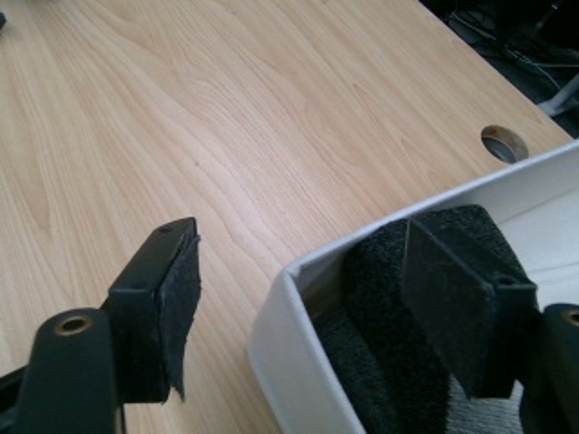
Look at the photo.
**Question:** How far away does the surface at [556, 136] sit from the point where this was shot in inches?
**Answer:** Approx. 16.4 inches.

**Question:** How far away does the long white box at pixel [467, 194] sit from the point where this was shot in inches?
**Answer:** Approx. 8.4 inches.

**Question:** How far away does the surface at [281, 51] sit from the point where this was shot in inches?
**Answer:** Approx. 15.5 inches.

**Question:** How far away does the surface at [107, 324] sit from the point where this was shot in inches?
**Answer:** Approx. 2.5 inches.

